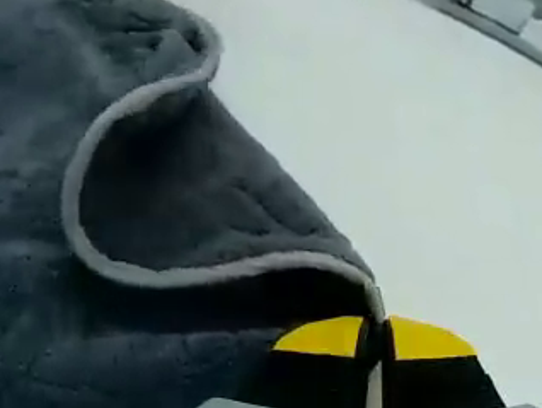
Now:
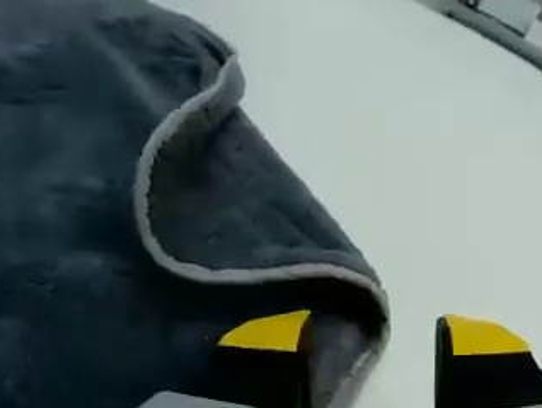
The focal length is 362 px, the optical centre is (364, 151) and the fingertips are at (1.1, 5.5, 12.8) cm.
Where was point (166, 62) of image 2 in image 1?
[123, 38]
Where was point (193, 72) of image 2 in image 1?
[151, 46]
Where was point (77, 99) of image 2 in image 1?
[26, 79]
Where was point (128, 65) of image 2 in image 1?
[83, 43]
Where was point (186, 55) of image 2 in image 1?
[145, 30]
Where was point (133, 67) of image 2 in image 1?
[88, 44]
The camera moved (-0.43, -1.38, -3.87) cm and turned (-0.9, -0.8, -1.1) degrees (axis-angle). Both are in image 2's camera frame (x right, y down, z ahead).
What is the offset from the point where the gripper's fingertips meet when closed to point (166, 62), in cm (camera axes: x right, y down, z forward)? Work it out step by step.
In image 1: (123, 38)
Lens distortion: too large to triangulate
Estimated depth ≈ 24.8 cm
Right of the camera ≈ -15.7 cm
Down from the camera ≈ -7.0 cm
From the fingertips = (right, down, depth) - fingertips = (-15.7, -7.0, 24.8) - (1.1, 5.5, 12.8) = (-16.8, -12.5, 12.0) cm
Between the fingers? no
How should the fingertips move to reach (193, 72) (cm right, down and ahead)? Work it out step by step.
In image 1: (151, 46)
Lens distortion: too large to triangulate
Estimated depth ≈ 25.1 cm
Right of the camera ≈ -13.2 cm
Down from the camera ≈ -6.0 cm
From the fingertips = (right, down, depth) - fingertips = (-13.2, -6.0, 25.1) - (1.1, 5.5, 12.8) = (-14.3, -11.5, 12.3) cm
Between the fingers? no
